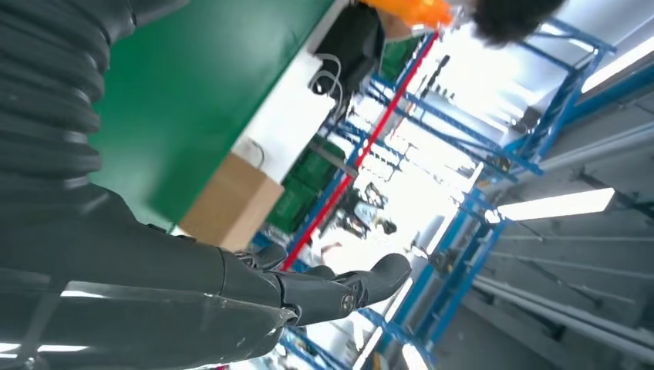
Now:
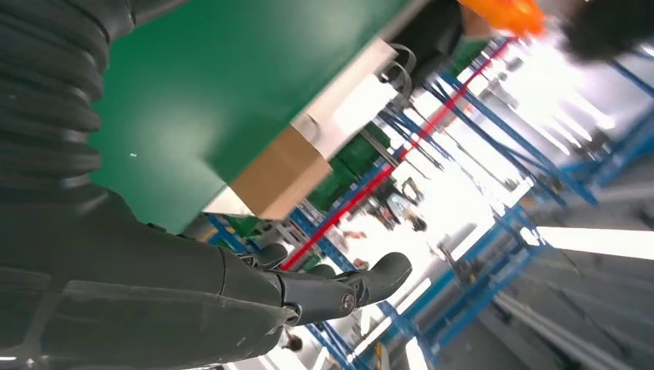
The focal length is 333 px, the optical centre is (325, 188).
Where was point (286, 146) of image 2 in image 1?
[231, 175]
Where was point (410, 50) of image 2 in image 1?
[338, 59]
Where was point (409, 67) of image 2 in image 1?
[339, 75]
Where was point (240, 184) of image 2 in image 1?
[189, 221]
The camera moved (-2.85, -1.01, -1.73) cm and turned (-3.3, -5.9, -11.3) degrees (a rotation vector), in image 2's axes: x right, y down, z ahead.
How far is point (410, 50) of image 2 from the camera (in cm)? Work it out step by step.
In image 1: (338, 59)
Lens distortion: small
With the camera's turn undone = (338, 59) rotated by (3.3, 5.9, 11.3) degrees = (401, 43)
Parallax in x = 401 − 410 = -9 px, too small to triangulate
Depth ≈ 82.0 cm
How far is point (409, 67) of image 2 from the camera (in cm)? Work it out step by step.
In image 1: (339, 75)
Lens distortion: small
With the camera's turn undone = (339, 75) rotated by (3.3, 5.9, 11.3) degrees = (399, 60)
Parallax in x = 399 − 409 = -10 px
Pixels from centre = 399 − 325 = 74 px
Depth = (focal length × move right − pixels from centre × move ahead) / parallax = (333 × (-2.85) − 74 × (-1.73)) / (-10) = (-949.05 − (-128.02)) / (-10) = -821.03 / (-10) = 82.1 cm
